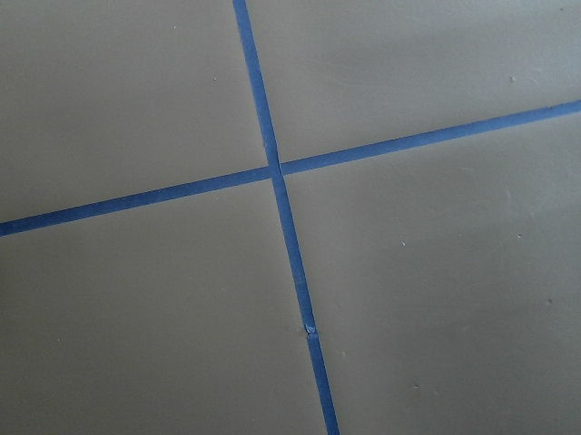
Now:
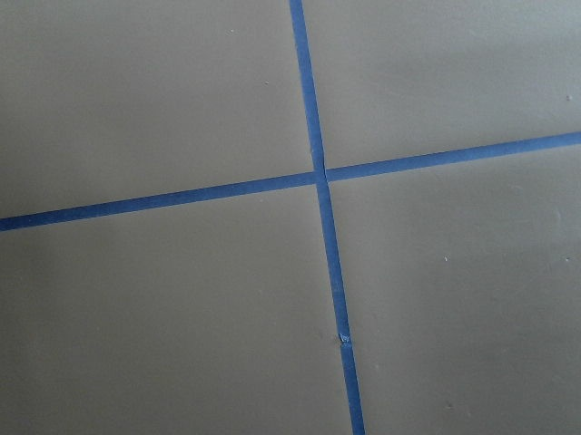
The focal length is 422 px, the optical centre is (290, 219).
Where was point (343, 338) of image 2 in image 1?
[309, 329]
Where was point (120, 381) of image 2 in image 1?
[86, 390]
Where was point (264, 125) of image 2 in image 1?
[215, 122]
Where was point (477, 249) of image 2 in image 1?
[432, 232]
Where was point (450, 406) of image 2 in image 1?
[417, 386]
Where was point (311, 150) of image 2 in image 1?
[264, 145]
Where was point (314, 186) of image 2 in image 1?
[270, 180]
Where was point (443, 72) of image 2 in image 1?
[389, 59]
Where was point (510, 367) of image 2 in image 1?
[471, 344]
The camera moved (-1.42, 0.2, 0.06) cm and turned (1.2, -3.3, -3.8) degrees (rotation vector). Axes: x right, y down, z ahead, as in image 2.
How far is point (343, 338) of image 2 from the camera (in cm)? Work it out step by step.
In image 1: (309, 329)
Lens distortion: small
Corrected for the turn = (309, 329) rotated by (-1.2, 3.3, 3.8) degrees = (326, 341)
Disparity in x = 326 - 343 = -17 px
Pixels from centre = 326 - 290 = 36 px
Depth = (focal length × move right - pixels from centre × move ahead) / disparity = (422 × (-1.42) - 36 × 0.06) / (-17) = (-599.24 - 2.16) / (-17) = -601.4 / (-17) = 35.4 cm
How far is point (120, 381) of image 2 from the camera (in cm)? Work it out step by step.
In image 1: (86, 390)
Lens distortion: small
Corrected for the turn = (86, 390) rotated by (-1.2, 3.3, 3.8) degrees = (103, 383)
Disparity in x = 103 - 120 = -17 px
Pixels from centre = 103 - 290 = -187 px
Depth = (focal length × move right - pixels from centre × move ahead) / disparity = (422 × (-1.42) - (-187) × 0.06) / (-17) = (-599.24 - (-11.22)) / (-17) = -588.02 / (-17) = 34.6 cm
